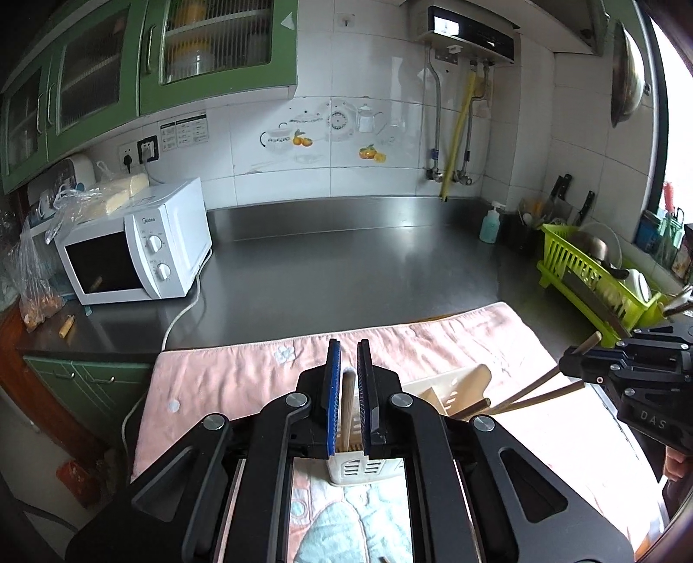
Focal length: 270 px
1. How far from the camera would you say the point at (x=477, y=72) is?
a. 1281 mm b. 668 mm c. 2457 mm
b.
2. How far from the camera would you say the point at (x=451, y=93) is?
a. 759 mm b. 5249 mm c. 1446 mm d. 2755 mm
a.
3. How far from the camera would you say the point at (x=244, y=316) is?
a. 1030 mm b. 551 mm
b.
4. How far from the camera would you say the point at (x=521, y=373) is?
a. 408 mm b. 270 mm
a.
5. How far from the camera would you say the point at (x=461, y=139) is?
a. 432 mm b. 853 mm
b.
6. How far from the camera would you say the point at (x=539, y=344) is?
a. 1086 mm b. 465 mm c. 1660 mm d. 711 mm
b.
